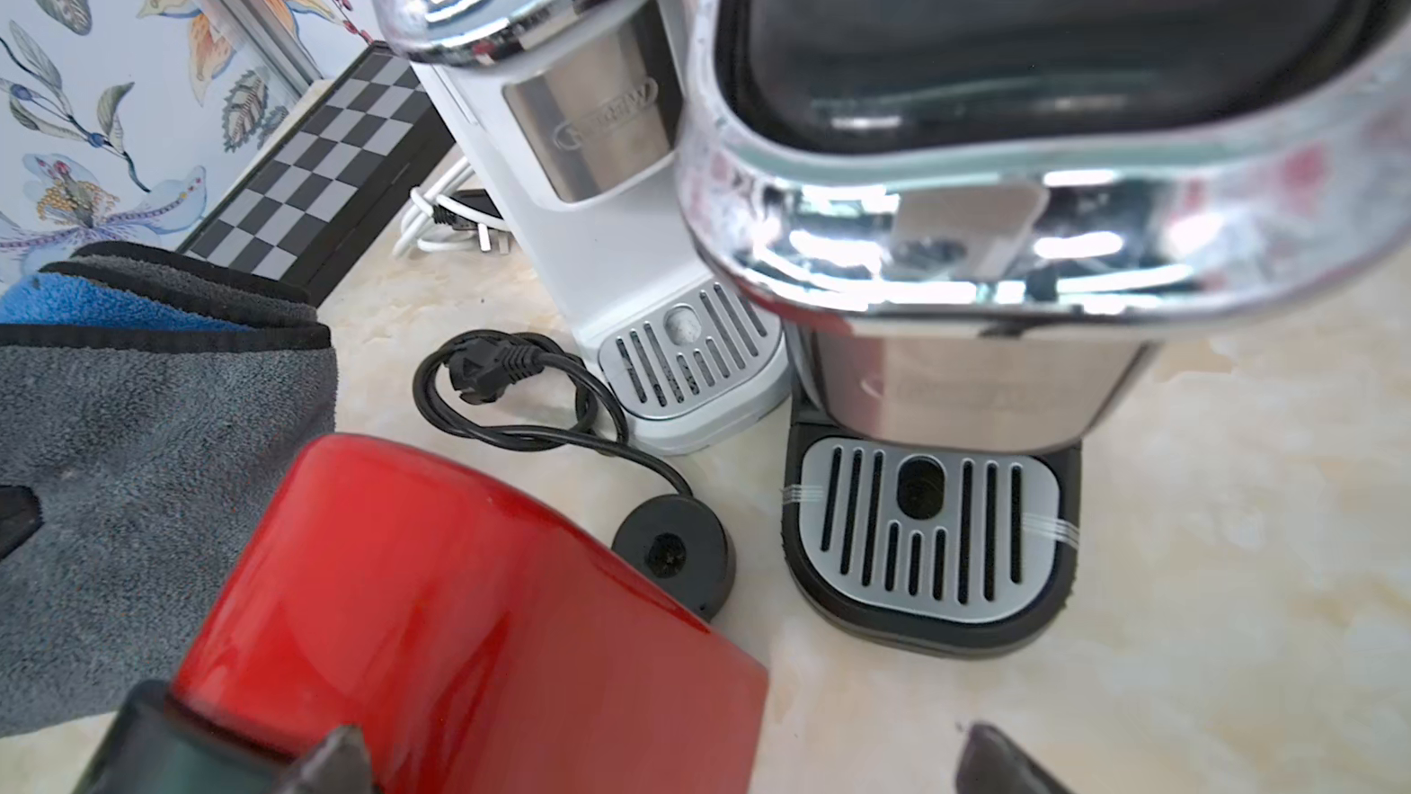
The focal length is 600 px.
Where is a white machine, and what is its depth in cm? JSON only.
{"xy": [534, 11], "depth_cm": 14.6}
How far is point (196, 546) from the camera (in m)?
0.228
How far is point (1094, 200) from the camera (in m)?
0.071
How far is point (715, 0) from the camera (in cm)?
9.9
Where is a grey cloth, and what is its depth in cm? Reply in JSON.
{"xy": [151, 431], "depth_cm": 21.7}
